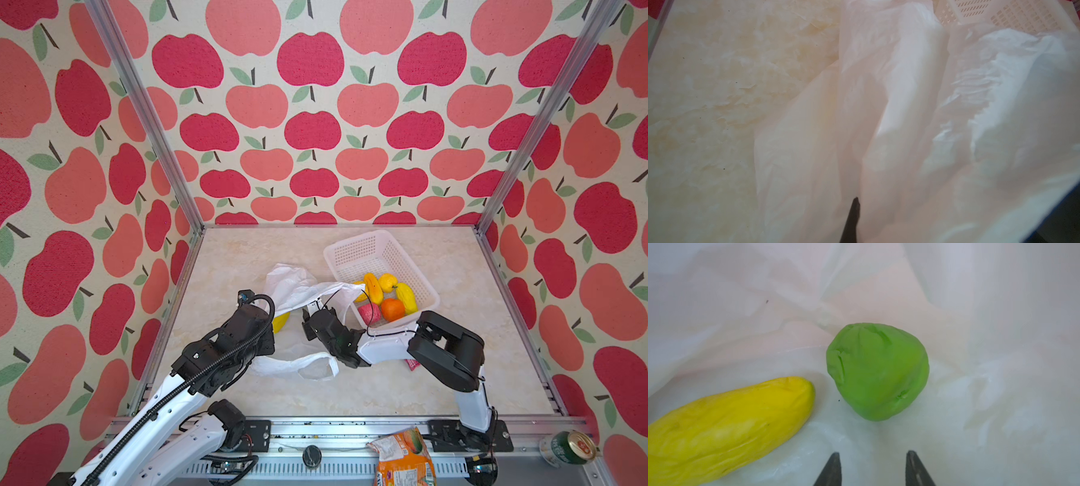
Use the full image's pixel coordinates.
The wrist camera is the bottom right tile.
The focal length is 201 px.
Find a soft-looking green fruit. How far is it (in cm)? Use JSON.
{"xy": [878, 370], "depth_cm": 14.1}
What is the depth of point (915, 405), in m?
0.184
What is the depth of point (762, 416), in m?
0.139
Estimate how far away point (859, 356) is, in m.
0.146
